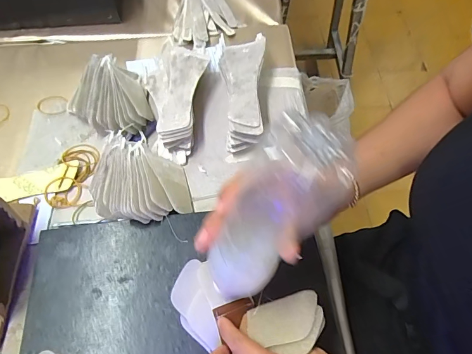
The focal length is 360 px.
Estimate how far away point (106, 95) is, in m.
0.471
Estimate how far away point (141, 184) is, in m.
0.410
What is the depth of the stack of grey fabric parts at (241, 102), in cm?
49.3
